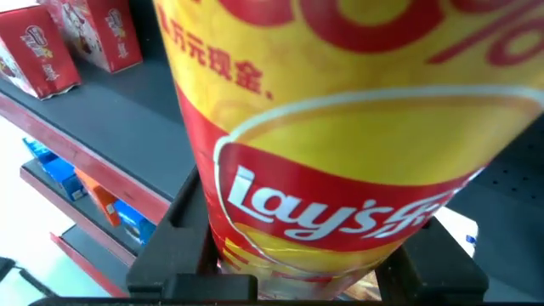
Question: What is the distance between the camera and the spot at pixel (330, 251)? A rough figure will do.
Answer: Depth: 6 centimeters.

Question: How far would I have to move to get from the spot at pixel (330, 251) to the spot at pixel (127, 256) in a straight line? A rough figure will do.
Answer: About 86 centimeters.

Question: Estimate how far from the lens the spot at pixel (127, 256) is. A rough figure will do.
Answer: The depth is 77 centimeters.

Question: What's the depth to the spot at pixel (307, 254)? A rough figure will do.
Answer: It's 7 centimeters away.

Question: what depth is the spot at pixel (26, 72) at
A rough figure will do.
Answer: Around 48 centimeters.

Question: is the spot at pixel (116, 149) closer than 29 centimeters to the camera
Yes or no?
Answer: no

